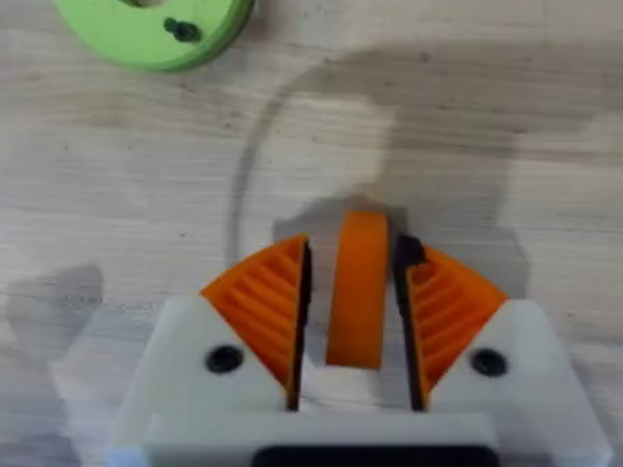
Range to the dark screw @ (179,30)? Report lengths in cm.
21.5 cm
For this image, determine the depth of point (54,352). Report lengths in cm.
28.7 cm
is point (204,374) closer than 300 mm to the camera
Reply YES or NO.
YES
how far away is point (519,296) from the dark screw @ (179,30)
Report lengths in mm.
202 mm
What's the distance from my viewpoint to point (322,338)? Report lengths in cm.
26.4 cm
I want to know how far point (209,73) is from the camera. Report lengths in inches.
9.5 in
